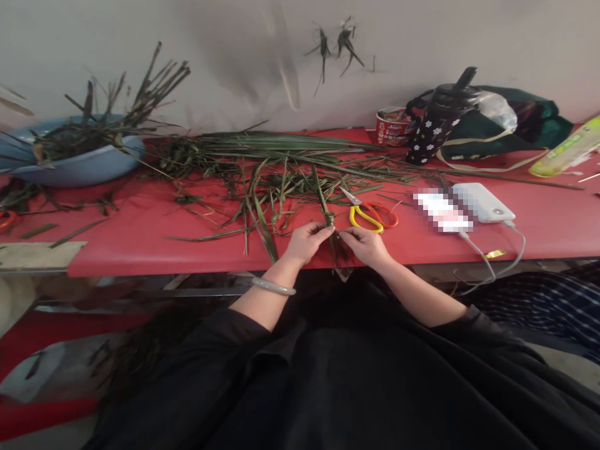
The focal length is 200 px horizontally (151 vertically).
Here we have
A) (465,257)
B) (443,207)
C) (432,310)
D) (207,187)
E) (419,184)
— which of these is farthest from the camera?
(207,187)

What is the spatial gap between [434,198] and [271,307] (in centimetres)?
45.2

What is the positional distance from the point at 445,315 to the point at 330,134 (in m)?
0.744

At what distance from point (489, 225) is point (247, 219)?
0.535m

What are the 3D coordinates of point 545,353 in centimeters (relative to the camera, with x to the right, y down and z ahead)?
(94.4, 66.0, 65.5)

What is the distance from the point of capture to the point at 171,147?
61.1 cm

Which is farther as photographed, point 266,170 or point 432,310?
point 266,170

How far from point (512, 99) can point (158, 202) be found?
3.140 feet

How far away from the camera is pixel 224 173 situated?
0.597 meters

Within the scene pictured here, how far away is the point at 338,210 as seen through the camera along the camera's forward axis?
0.450m

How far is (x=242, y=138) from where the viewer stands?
0.661m

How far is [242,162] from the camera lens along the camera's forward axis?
1.939 ft

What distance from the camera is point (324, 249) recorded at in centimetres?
38.6

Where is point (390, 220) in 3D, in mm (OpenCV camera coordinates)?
(202, -14, 415)

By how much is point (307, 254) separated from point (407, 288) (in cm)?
17.1

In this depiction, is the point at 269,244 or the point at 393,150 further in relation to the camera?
the point at 393,150

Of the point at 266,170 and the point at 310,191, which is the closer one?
the point at 310,191

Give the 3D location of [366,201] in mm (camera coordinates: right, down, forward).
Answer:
(163, -76, 461)

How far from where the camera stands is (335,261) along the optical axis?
14.45 inches

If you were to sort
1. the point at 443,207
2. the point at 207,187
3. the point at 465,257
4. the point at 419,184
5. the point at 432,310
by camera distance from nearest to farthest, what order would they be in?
the point at 432,310 → the point at 465,257 → the point at 443,207 → the point at 419,184 → the point at 207,187

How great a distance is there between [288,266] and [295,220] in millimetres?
162

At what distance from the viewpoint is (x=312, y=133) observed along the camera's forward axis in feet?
2.311

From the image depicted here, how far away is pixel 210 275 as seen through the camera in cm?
114.3
